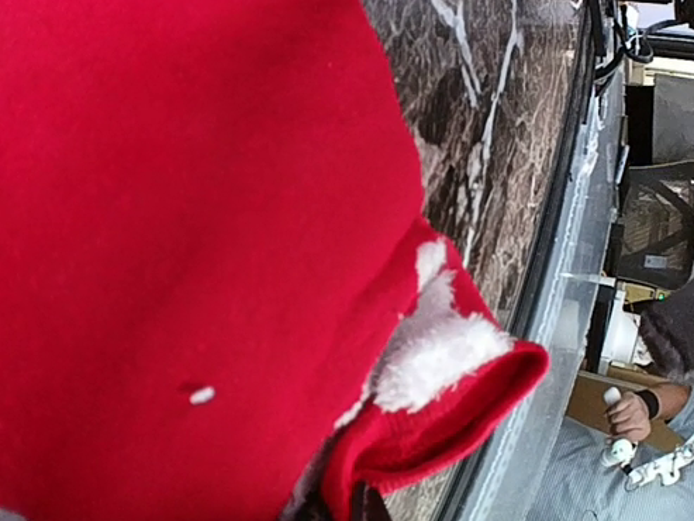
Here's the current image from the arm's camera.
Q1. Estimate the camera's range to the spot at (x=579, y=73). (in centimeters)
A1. 28.5

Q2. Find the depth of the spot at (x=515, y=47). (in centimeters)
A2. 16.1

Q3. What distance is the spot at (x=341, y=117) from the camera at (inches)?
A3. 2.8

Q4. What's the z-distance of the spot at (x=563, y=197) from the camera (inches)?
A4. 11.3

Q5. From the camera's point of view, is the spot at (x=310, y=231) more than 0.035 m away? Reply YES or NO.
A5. YES

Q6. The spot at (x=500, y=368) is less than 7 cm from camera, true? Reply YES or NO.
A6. NO

